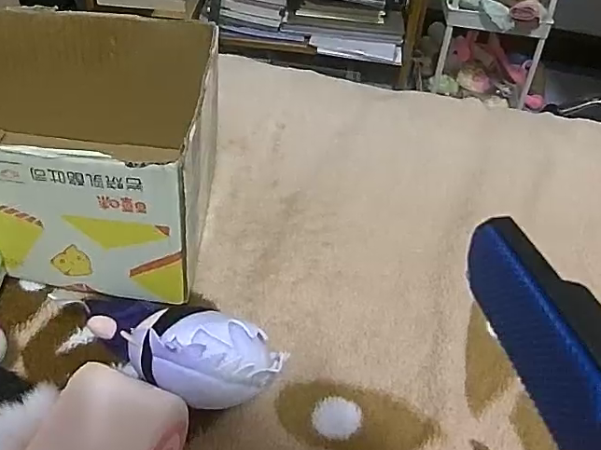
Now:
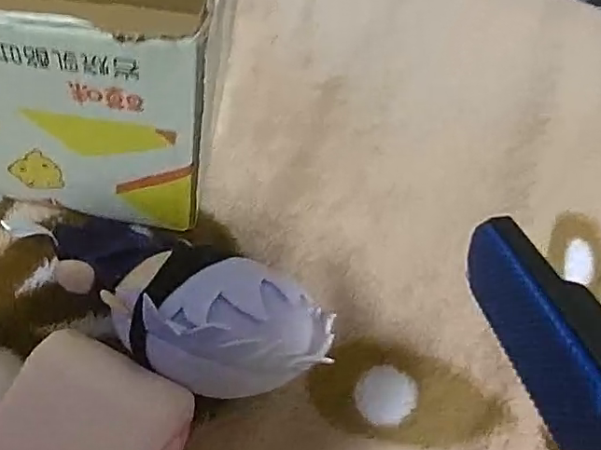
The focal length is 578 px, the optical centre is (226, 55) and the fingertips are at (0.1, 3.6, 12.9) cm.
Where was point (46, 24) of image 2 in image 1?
[80, 156]
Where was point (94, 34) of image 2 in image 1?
[113, 162]
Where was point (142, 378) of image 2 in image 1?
[149, 390]
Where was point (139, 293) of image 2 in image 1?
[147, 330]
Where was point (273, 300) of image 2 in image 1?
[238, 334]
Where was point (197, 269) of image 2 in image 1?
[185, 315]
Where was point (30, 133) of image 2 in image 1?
[69, 233]
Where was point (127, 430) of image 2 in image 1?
[139, 425]
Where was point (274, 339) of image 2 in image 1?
[240, 355]
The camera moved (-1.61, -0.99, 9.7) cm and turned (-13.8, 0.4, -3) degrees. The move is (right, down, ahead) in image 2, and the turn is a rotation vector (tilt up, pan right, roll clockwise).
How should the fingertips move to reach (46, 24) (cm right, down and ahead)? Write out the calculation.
Match in image 1: (80, 156)
Lens distortion: small
Corrected for the turn = (80, 156) rotated by (13.8, -0.4, 3) degrees = (76, 8)
Disparity in x = 76 - 46 = 30 px
Pixels from centre = 76 - 226 = -150 px
Depth = (focal length * move right - pixels from centre * move ahead) / disparity = (578 * (-1.61) - (-150) * 9.7) / 30 = (-930.58 - (-1455)) / 30 = 524.42 / 30 = 17.5 cm
Right of the camera ~ -5.7 cm
Down from the camera ~ -1.0 cm
From the fingertips = (right, down, depth) - fingertips = (-5.7, -1.0, 17.5) - (0.1, 3.6, 12.9) = (-5.8, -4.6, 4.6) cm
Between the fingers? no
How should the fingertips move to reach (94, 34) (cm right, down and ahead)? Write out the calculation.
Match in image 1: (113, 162)
Lens distortion: too large to triangulate
Depth ~ 16.9 cm
Right of the camera = (x - centre x) * depth / focal length = (94 - 226) * 16.9 / 578 = -3.9 cm
Down from the camera = (y - centre y) * depth / focal length = (34 - 55) * 16.9 / 578 = -0.6 cm
From the fingertips = (right, down, depth) - fingertips = (-3.9, -0.6, 16.9) - (0.1, 3.6, 12.9) = (-4.0, -4.2, 4.0) cm
Between the fingers? no
